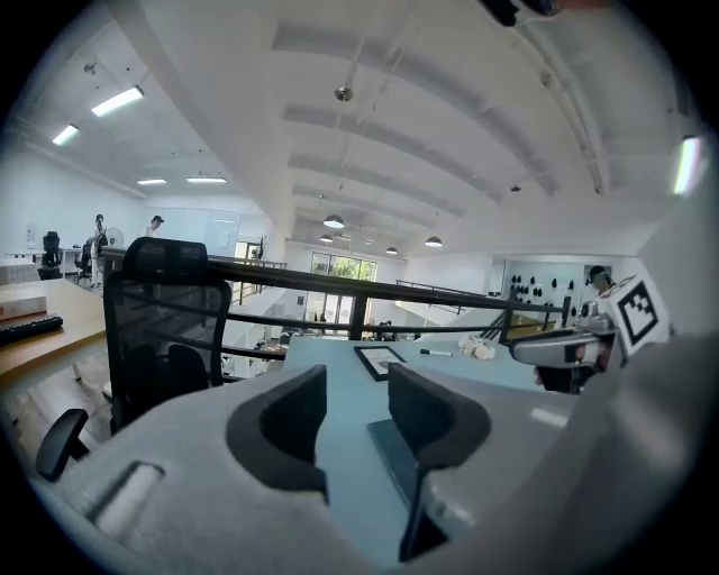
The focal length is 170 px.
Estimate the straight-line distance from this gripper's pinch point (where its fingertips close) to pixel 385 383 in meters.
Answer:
0.405

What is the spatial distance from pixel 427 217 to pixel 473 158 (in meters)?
2.758

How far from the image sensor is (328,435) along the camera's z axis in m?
0.241

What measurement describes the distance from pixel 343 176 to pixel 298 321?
4.070 metres

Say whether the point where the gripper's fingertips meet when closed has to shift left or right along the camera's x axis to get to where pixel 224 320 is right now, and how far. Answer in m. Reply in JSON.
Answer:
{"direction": "left", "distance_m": 0.534}

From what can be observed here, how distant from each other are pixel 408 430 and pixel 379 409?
0.338 metres

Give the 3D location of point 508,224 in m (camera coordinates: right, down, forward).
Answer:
(3.999, -1.567, 3.506)

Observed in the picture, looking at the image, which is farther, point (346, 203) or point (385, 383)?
point (346, 203)

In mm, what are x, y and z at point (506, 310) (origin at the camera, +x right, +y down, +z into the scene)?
(1306, 248, 1207)

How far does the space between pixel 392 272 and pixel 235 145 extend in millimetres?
5715

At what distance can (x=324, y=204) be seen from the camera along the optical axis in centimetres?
513.6

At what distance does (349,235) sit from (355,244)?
39.8 cm

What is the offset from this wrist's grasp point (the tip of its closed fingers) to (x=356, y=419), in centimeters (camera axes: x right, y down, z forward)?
(-1.2, 22.8, 18.1)

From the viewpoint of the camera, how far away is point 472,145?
2222mm

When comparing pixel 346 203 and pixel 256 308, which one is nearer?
pixel 256 308

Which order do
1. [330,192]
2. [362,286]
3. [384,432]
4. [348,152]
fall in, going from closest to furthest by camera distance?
1. [384,432]
2. [362,286]
3. [348,152]
4. [330,192]

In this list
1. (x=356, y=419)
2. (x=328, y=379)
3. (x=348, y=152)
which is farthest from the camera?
(x=348, y=152)

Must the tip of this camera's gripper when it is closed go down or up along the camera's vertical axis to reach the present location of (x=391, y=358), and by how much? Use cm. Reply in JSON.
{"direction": "down", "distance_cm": 22.1}

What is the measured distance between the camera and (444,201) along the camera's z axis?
437.2 centimetres

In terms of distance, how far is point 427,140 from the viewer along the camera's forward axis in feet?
8.163

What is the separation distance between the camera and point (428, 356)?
0.635 meters

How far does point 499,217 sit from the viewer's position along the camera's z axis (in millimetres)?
3754

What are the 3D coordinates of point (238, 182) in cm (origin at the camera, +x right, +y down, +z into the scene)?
(-191.2, -160.3, 213.3)

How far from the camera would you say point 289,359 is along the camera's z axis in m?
0.473

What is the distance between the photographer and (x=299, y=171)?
3668mm

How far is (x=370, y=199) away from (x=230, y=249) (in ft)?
13.584

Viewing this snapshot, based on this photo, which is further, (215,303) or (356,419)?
(215,303)
